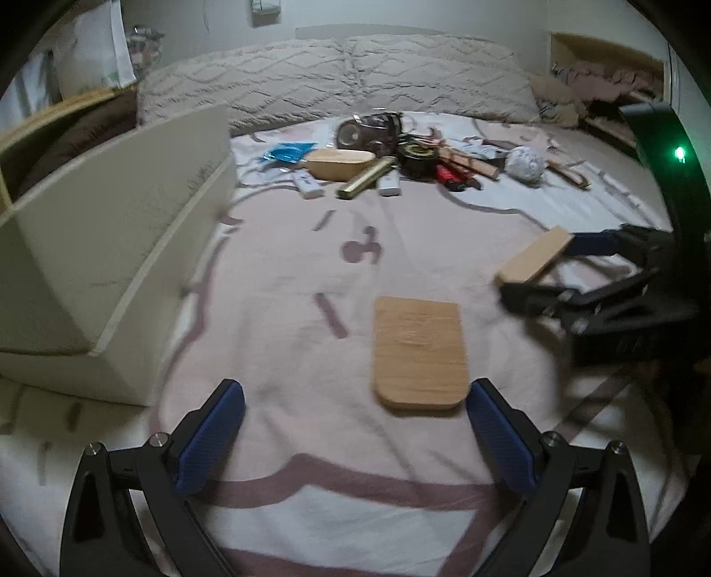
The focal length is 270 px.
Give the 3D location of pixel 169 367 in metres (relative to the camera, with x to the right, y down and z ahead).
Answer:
(-0.100, 0.034, 0.123)

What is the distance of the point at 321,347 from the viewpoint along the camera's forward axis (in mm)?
129

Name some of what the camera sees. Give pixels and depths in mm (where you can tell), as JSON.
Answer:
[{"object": "flat wooden board", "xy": [420, 355], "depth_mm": 112}, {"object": "white shoe box", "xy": [111, 231]}]

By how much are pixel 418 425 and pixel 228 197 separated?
0.289 m

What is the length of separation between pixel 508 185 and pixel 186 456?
351 millimetres

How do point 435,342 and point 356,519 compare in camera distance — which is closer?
point 356,519

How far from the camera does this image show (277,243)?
0.637ft

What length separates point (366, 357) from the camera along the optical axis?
0.407 ft

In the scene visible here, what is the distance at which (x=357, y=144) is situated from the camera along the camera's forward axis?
28.1 centimetres

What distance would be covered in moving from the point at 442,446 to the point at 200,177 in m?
0.257

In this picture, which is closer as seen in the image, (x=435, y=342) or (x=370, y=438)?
(x=370, y=438)

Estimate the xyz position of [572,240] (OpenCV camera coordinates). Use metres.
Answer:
(0.168, -0.049, 0.155)

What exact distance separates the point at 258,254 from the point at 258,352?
0.085 metres

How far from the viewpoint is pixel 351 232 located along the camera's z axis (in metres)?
0.197

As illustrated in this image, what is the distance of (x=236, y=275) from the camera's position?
0.169 metres

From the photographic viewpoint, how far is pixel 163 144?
12.4 cm

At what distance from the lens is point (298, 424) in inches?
3.99

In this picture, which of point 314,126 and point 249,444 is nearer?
point 249,444
